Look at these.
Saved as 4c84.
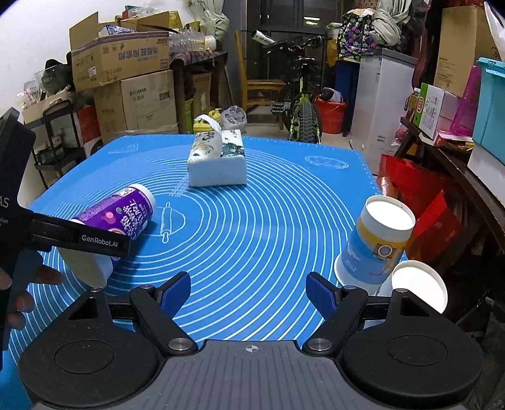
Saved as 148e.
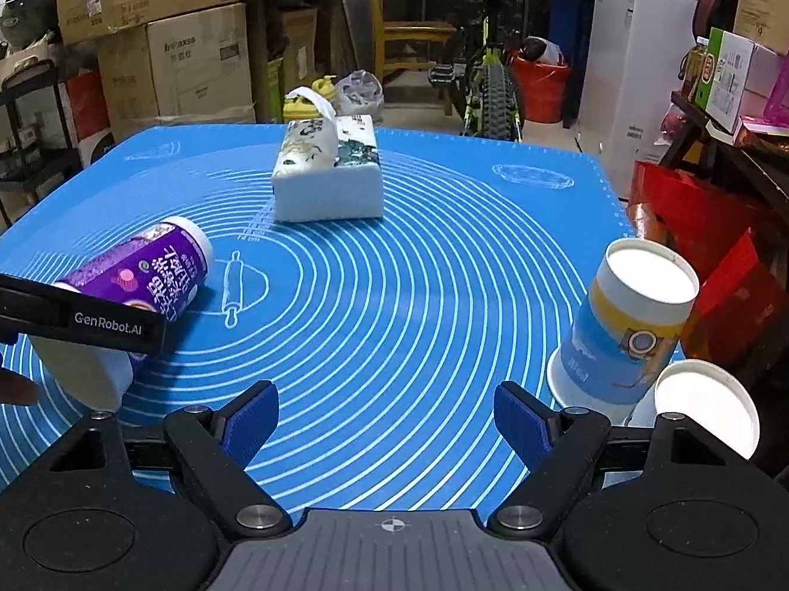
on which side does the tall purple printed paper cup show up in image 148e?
left
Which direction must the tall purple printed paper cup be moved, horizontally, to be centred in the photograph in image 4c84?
right
